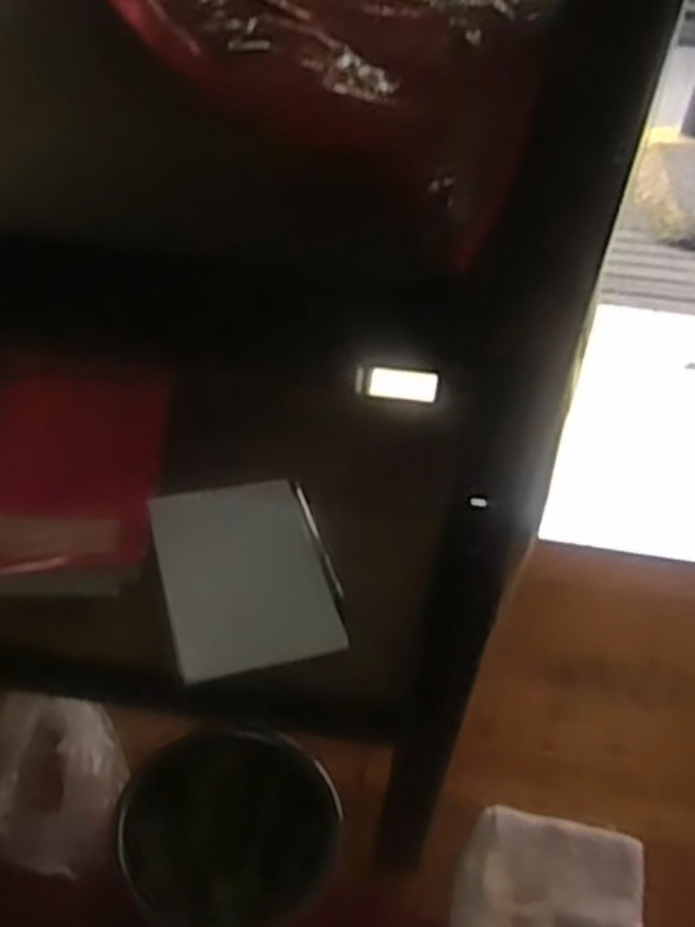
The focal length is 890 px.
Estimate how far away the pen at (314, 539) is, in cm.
62.0
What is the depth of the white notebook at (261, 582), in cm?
58.6
